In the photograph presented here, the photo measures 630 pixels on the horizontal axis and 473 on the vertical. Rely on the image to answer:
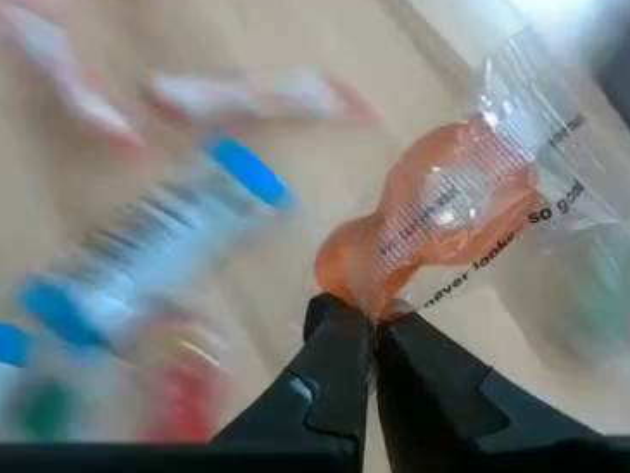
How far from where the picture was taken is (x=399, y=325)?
9.3 cm

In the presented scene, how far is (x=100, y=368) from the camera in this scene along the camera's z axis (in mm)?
184

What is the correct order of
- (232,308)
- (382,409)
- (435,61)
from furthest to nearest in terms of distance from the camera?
(435,61)
(232,308)
(382,409)

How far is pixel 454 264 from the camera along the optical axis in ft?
0.321

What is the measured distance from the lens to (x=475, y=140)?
9.9 cm

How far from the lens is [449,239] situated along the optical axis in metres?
0.097

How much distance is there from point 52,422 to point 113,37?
0.155m

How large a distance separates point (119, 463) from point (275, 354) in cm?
16.2

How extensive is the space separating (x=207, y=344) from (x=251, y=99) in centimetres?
10.2

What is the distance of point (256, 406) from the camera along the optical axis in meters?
0.067

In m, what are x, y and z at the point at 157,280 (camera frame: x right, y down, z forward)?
(-0.053, 0.015, 0.191)

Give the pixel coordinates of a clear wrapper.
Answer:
[442, 211]

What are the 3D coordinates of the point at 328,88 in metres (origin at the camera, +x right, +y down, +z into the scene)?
(0.006, -0.063, 0.238)

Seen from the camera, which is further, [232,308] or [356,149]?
[356,149]

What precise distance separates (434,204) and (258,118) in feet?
0.475

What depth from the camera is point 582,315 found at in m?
0.210

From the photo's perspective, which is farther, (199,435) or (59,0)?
(59,0)

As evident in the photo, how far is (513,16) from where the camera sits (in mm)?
264
